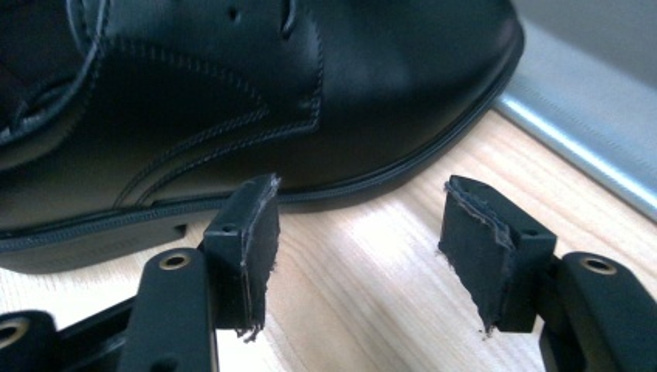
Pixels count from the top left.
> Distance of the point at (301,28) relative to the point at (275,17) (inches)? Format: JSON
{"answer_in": 0.4}
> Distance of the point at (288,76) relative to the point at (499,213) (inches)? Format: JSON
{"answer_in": 3.2}
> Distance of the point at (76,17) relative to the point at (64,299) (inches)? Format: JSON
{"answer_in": 4.7}
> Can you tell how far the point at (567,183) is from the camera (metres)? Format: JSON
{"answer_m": 0.171}
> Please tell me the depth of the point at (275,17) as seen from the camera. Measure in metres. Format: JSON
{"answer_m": 0.115}
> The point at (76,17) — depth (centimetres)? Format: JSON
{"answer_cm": 9.4}
